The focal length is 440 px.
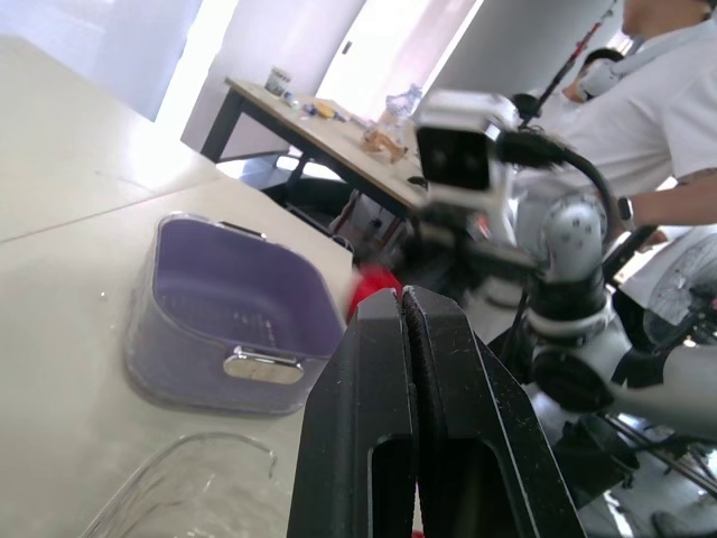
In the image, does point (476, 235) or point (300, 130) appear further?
point (300, 130)

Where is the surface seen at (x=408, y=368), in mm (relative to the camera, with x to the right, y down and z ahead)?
(7, 15, 68)

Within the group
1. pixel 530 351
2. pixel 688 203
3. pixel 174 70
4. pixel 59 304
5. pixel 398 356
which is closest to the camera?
pixel 398 356

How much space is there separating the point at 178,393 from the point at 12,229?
8.06 inches

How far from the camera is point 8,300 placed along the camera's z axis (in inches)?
11.50

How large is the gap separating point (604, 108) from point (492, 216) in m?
0.904

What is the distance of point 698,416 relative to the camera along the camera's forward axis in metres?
0.321

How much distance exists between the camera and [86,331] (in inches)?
12.02

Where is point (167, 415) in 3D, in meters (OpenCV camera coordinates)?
(-0.125, 0.096, 0.284)

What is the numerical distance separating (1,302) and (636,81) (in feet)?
3.680

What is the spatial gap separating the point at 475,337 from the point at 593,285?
11.48 inches

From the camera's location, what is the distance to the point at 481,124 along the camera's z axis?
8.07 inches

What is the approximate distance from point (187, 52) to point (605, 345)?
1.311 m

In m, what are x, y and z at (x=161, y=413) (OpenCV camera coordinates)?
(-0.129, 0.094, 0.284)

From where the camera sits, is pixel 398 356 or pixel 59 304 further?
pixel 59 304

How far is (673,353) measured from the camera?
34.3 centimetres

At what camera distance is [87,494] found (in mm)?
221

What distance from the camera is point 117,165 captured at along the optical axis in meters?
0.524

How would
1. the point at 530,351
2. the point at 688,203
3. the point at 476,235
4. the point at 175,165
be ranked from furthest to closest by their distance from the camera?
the point at 688,203 → the point at 175,165 → the point at 530,351 → the point at 476,235

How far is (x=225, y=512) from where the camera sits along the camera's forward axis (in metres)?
0.253

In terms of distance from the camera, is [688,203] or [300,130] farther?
[300,130]

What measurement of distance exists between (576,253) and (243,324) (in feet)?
0.900

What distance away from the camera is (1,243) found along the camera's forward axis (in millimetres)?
330
